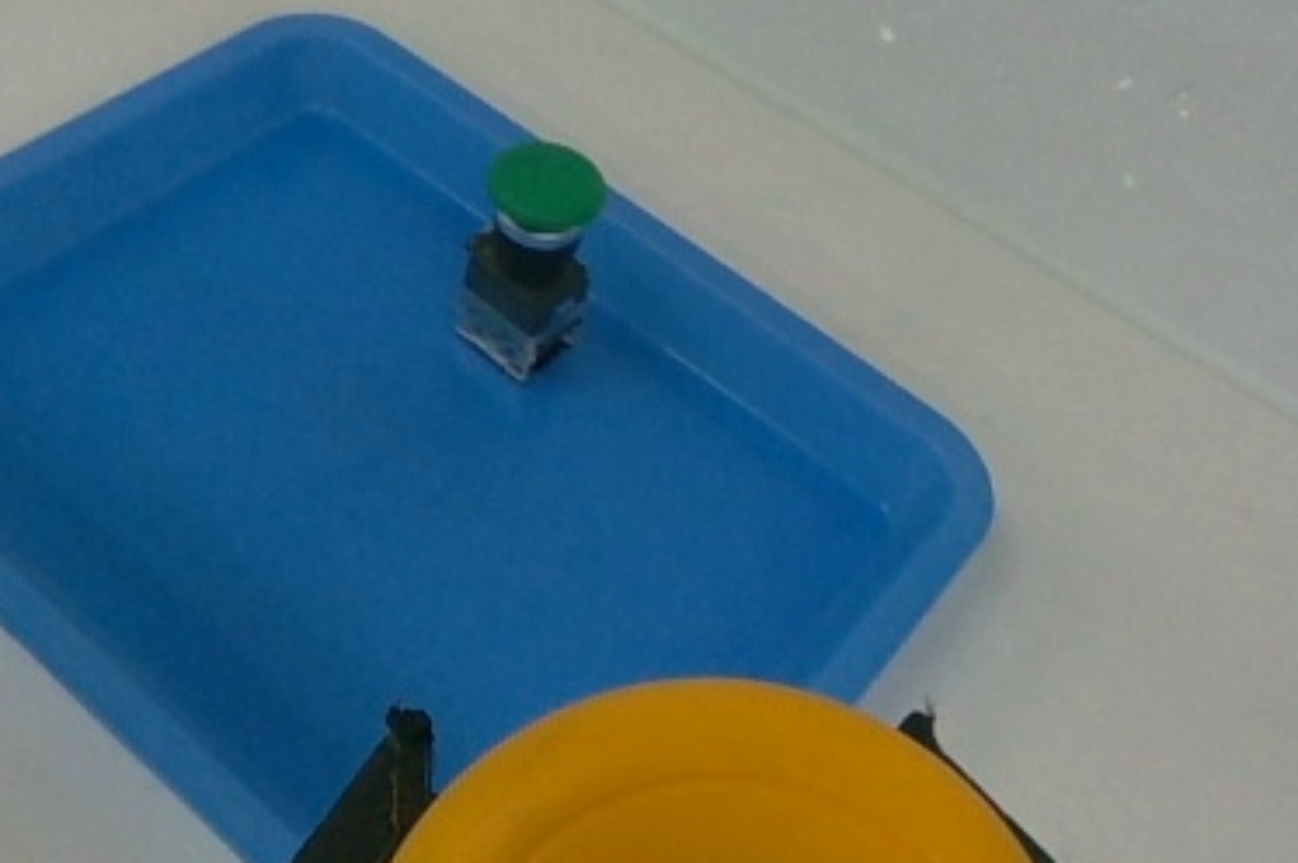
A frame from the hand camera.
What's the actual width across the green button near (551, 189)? 1.4 in.
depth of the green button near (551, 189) 17.0 in.
